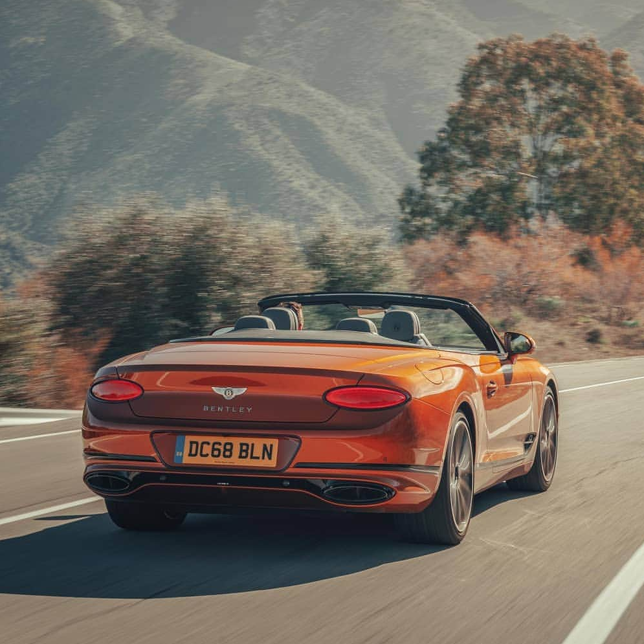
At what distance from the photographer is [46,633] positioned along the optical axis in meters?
4.41

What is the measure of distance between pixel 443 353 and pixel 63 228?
13.0 m

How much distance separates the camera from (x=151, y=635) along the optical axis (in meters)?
4.40

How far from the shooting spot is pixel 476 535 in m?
6.50

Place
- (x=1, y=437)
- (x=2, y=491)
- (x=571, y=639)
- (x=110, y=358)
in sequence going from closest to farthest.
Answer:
(x=571, y=639) < (x=2, y=491) < (x=1, y=437) < (x=110, y=358)

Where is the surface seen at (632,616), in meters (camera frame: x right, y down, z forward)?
(1.28, 1.22, 4.81)

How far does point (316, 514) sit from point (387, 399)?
871 millimetres

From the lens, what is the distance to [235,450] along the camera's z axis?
5.57m

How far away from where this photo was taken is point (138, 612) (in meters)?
4.73

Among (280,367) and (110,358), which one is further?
(110,358)

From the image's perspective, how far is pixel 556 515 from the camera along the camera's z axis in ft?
23.6

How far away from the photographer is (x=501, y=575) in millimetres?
5520

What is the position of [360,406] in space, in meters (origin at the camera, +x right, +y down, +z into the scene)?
(0.19, 0.41, 5.60)

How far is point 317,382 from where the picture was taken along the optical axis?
5.62m

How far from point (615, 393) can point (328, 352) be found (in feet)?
39.6

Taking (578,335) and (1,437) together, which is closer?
(1,437)

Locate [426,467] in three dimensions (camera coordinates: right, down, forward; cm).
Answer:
(51, 72, 572)

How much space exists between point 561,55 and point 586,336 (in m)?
13.7

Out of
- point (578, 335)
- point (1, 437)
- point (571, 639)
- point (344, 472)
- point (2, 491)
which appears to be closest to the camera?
point (571, 639)

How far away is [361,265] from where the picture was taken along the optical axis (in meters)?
23.8

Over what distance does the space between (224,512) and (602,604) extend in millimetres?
1909

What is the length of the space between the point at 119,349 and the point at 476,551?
13010 millimetres
